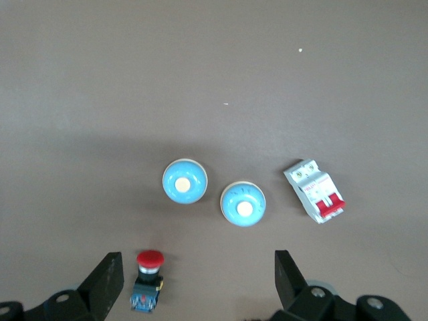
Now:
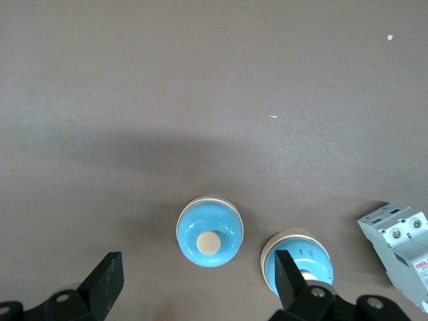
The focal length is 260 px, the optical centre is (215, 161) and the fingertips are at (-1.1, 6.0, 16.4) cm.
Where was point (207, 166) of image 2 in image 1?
[182, 139]
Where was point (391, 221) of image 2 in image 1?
[297, 168]
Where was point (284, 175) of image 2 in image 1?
[234, 143]
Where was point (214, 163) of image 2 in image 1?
[187, 136]
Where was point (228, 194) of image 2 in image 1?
[196, 157]
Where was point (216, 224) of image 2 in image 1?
[187, 173]
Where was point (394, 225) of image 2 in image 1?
[298, 169]
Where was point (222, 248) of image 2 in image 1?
[191, 188]
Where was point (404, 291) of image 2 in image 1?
[309, 213]
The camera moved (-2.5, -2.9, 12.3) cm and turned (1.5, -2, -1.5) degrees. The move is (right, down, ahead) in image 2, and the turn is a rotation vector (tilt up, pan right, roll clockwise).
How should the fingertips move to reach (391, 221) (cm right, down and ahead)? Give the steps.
Same point in image 1: (297, 168)
Lens distortion: small
With the camera's turn undone = (297, 168) rotated by (-1.5, 2, 1.5) degrees = (307, 177)
Disparity in x = 307 - 391 = -84 px
Pixels from centre = 307 - 215 = 92 px
Depth = (focal length * move right - pixels from centre * move ahead) / disparity = (260 * (-2.5) - 92 * 12.3) / (-84) = (-650 - 1131.6) / (-84) = -1781.6 / (-84) = 21.2 cm
Right of the camera ~ 14.6 cm
Down from the camera ~ 5.0 cm
Offset = (right, down, depth) - fingertips = (14.6, 5.0, 21.2) - (-1.1, 6.0, 16.4) = (15.7, -1.0, 4.8) cm
Between the fingers? no
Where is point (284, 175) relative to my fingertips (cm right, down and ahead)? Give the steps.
Same point in image 1: (234, 143)
Lens distortion: small
With the camera's turn undone = (234, 143) rotated by (-1.5, 2, 1.5) degrees = (243, 150)
Disparity in x = 243 - 284 = -41 px
Pixels from centre = 243 - 215 = 28 px
Depth = (focal length * move right - pixels from centre * move ahead) / disparity = (260 * (-2.5) - 28 * 12.3) / (-41) = (-650 - 344.4) / (-41) = -994.4 / (-41) = 24.3 cm
Right of the camera = (x - centre x) * depth / focal length = (284 - 215) * 24.3 / 260 = 6.4 cm
Down from the camera = (y - centre y) * depth / focal length = (175 - 161) * 24.3 / 260 = 1.3 cm
Offset = (right, down, depth) - fingertips = (6.4, 1.3, 24.3) - (-1.1, 6.0, 16.4) = (7.5, -4.7, 7.9) cm
Between the fingers? no
